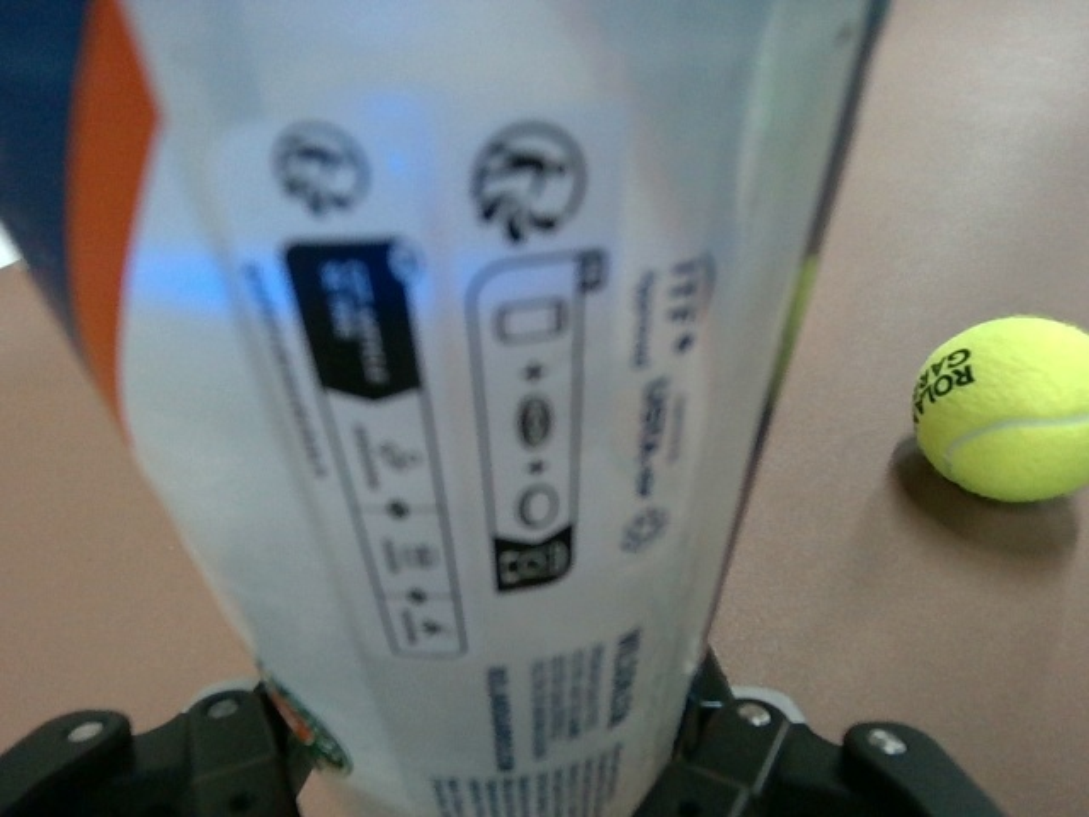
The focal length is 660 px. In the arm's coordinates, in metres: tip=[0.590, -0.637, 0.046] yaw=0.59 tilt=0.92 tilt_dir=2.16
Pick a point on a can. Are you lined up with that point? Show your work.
Can: pixel (494, 426)
Spot straight below the gripper: (517, 743)
Offset right in the picture ≈ 0.007 m (measured parallel to the ground, though from here the point appears left of the landing spot)
Offset up in the picture ≈ -0.041 m (measured parallel to the ground, though from here the point appears above the landing spot)
Picture right, in the arm's axes = (cos(yaw), sin(yaw)) = (cos(0.59), sin(0.59)) = (0.831, 0.556)
Picture up, in the arm's axes = (-sin(yaw), cos(yaw)) = (-0.556, 0.831)
Move = offset right × picture right + offset up × picture up = 0.007 × (0.831, 0.556) + (-0.041) × (-0.556, 0.831) = (0.029, -0.030) m
Goal = tip + move = (0.590, -0.637) + (0.029, -0.030) = (0.619, -0.667) m
Distance to move = √(0.029² + (-0.030)²) = 0.042 m
Lined up (within 0.02 m)? 0.042 ≥ 0.02, so no
